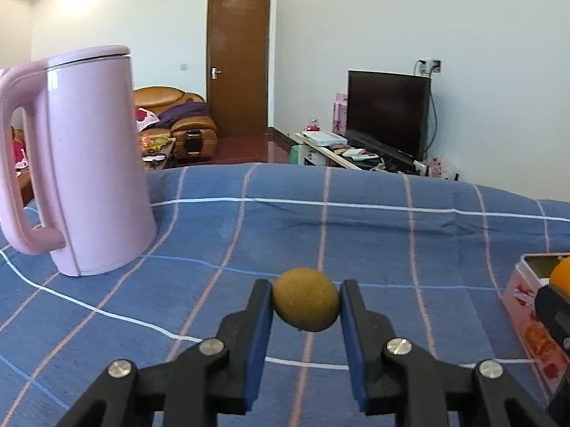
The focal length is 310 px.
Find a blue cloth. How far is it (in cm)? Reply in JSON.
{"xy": [364, 234], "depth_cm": 30.3}
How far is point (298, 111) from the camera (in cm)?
331.6
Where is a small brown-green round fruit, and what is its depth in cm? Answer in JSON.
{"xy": [306, 298], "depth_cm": 10.7}
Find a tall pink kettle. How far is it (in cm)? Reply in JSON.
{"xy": [83, 165], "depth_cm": 21.6}
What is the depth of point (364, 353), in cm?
7.9
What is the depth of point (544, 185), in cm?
96.2
